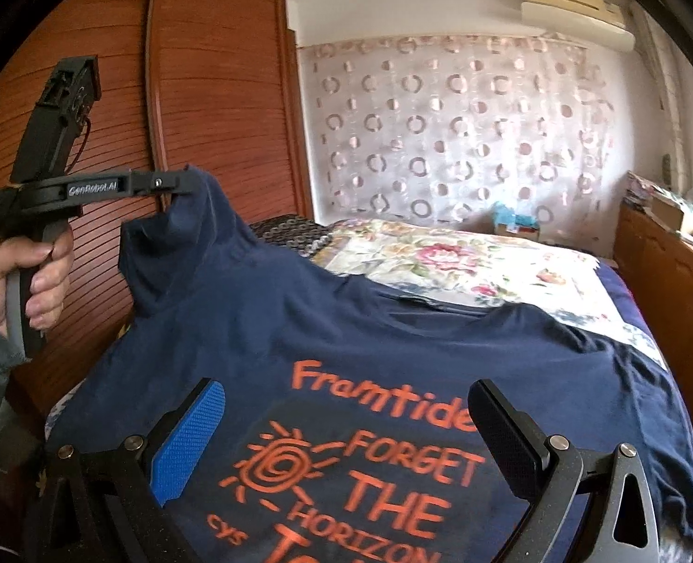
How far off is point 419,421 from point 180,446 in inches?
7.39

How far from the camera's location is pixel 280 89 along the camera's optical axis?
3.569 ft

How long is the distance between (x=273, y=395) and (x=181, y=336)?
0.146 meters

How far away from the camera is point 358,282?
1.338 ft

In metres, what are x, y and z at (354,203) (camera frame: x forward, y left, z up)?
(2.226, -0.062, 0.611)

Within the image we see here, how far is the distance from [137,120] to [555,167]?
213.9 centimetres

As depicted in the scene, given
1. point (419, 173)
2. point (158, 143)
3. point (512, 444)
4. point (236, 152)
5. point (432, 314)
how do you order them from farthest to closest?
1. point (419, 173)
2. point (236, 152)
3. point (158, 143)
4. point (432, 314)
5. point (512, 444)

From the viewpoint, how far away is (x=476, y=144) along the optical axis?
162.0 cm

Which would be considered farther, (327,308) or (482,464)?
(327,308)

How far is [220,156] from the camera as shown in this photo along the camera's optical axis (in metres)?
0.910

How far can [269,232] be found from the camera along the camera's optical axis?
489 mm

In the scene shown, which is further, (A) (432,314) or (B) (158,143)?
(B) (158,143)

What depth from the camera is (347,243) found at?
49.42 inches

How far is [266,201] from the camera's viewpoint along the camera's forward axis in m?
1.172

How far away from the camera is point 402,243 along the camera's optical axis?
1227mm

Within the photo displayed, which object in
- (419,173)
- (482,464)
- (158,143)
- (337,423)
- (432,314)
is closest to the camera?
(482,464)

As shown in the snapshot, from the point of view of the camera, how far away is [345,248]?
3.962ft

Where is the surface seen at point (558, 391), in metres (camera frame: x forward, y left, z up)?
(0.201, -0.197, -0.098)

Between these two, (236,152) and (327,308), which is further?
(236,152)

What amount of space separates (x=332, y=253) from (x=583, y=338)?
0.988m

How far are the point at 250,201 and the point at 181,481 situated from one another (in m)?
1.151

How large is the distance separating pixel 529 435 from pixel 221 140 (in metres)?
1.125

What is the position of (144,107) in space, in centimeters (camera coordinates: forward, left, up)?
(61.6, 62.4, 55.7)
